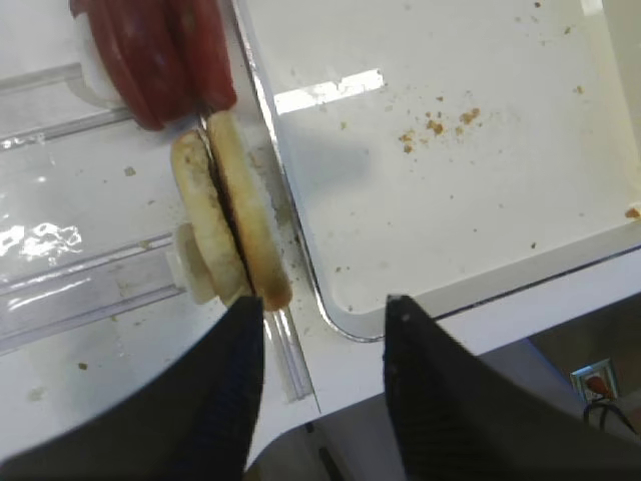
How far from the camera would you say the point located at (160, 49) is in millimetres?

approx. 231 millimetres

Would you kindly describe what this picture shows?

A black two-fingered gripper is above a crumb-dotted white surface with raised edges, where two tan, bread-like slices stand on edge near some dark red, rounded items.

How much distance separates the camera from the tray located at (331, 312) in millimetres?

approx. 293 millimetres

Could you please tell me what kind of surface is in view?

A white surface with raised edges

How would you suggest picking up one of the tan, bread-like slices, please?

Grip it gently by its flat sides

